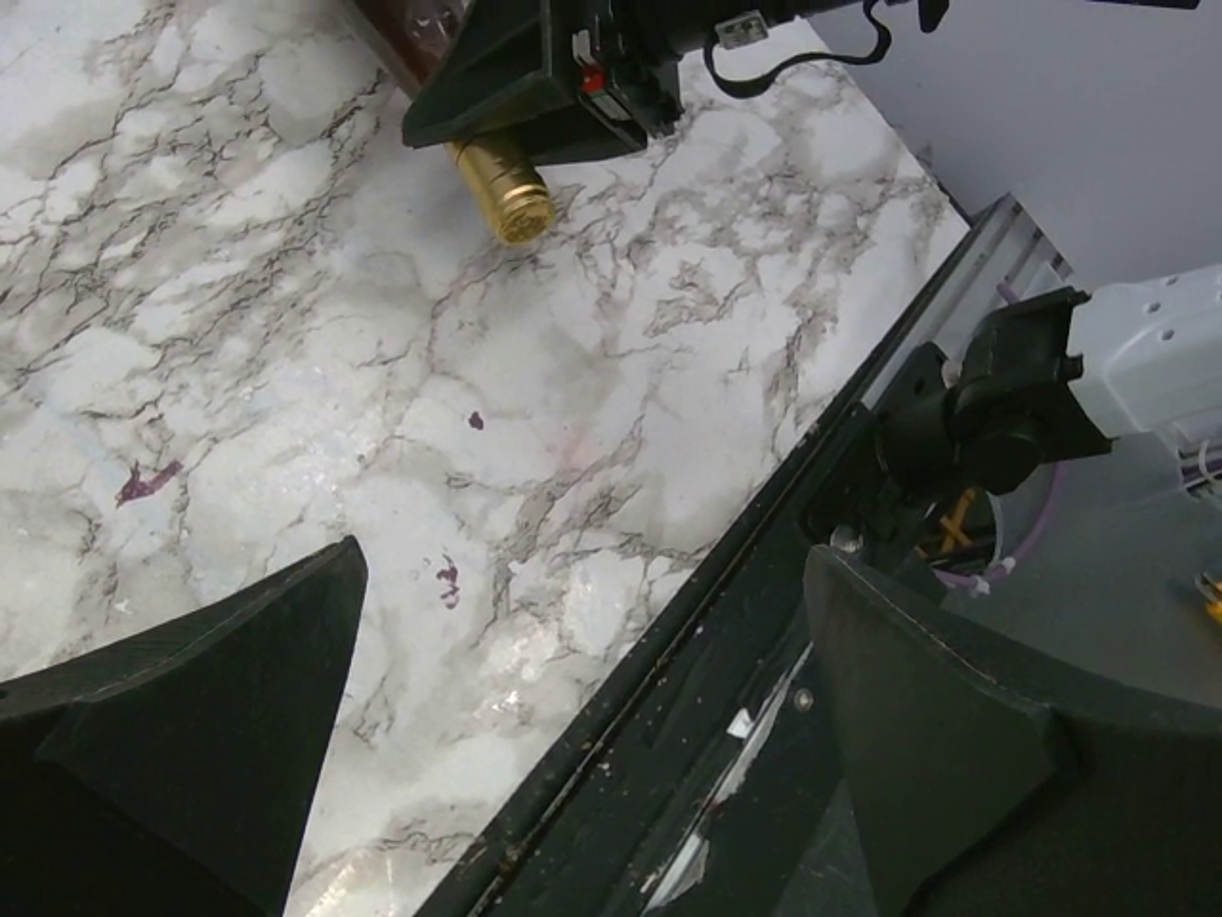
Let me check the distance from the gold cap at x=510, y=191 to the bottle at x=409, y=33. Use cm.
9.1
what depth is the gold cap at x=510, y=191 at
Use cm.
29.5
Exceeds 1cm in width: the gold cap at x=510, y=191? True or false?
true
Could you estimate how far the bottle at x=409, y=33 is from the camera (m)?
0.316
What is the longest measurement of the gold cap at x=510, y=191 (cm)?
4.5
